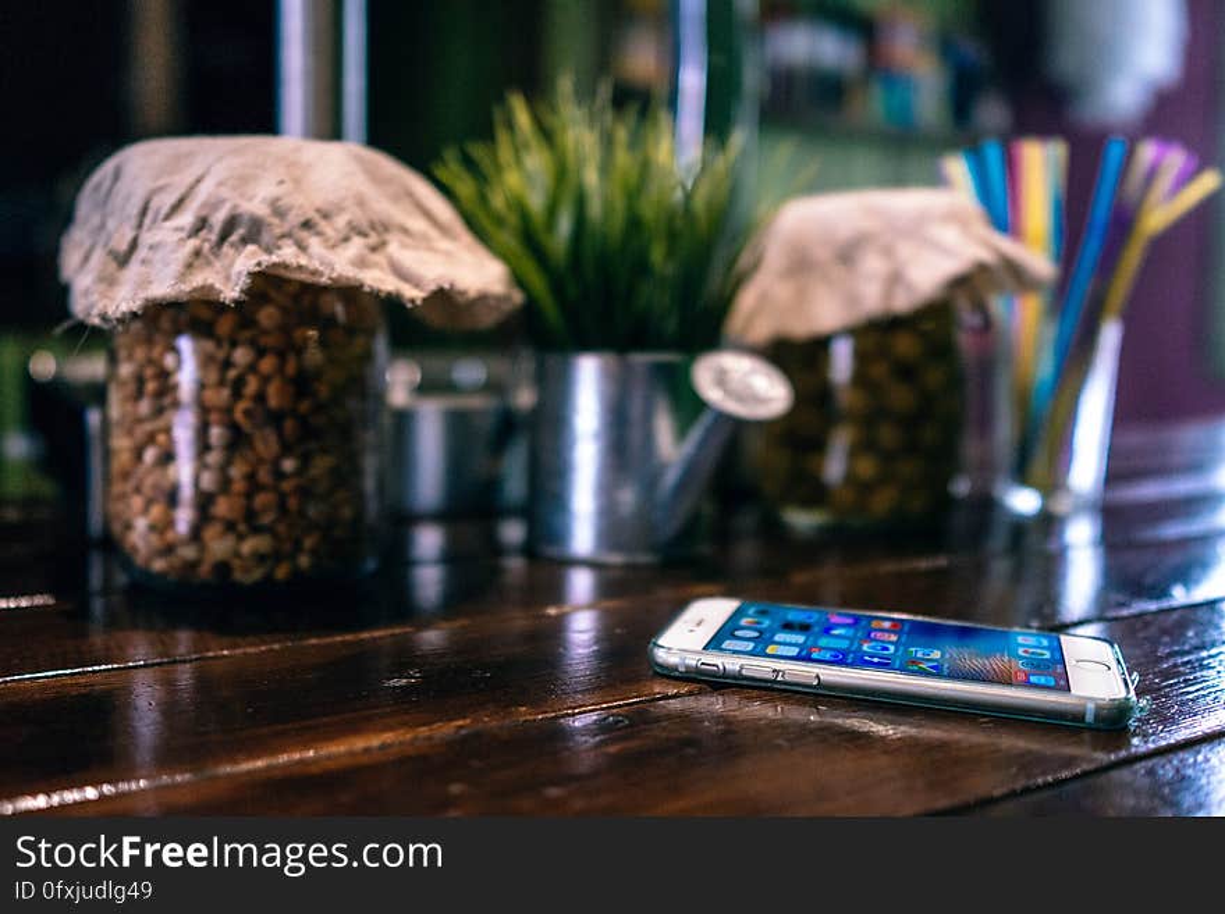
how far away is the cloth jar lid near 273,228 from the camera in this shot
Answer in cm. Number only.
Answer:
65.0
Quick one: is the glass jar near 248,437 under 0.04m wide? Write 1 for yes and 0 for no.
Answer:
0
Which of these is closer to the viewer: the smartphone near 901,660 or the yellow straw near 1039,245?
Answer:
smartphone
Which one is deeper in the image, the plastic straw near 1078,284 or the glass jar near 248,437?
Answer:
plastic straw
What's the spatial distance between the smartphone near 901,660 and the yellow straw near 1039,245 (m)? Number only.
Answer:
0.370
